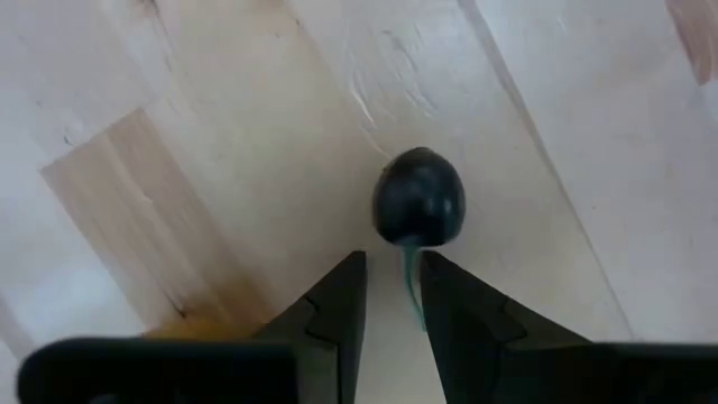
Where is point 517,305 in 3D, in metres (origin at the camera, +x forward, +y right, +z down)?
(0.071, 0.031, 0.020)

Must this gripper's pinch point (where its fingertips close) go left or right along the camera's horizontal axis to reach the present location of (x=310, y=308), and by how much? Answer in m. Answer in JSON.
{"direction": "left", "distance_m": 0.020}

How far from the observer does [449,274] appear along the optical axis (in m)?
0.087

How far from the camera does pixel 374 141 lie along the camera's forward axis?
89mm

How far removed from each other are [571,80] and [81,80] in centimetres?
11.7

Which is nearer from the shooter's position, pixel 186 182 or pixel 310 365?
pixel 310 365

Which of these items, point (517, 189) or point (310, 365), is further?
point (517, 189)

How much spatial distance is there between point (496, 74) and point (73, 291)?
0.122 m

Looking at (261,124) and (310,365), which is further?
(261,124)

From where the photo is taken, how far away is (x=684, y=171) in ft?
0.291

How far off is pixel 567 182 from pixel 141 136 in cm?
10.5

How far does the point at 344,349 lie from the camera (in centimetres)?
6.4

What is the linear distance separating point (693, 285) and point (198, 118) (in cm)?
13.3

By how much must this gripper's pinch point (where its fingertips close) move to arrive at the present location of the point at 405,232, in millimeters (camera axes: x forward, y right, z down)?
(-19, 1, -11)

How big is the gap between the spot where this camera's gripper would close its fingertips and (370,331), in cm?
2.1

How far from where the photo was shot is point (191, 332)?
0.098 metres

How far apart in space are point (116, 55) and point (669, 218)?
5.55 inches

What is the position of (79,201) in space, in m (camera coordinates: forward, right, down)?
(0.092, -0.072, -0.001)

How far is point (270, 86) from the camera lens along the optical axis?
8.7cm

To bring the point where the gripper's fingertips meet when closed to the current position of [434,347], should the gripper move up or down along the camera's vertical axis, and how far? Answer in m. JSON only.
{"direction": "down", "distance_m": 0.018}

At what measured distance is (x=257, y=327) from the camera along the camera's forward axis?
99 millimetres

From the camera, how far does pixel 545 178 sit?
3.53 inches

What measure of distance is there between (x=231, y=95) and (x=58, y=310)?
75mm

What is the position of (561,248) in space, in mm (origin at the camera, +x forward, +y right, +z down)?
(93, 51, 11)

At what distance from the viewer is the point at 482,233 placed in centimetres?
9.3
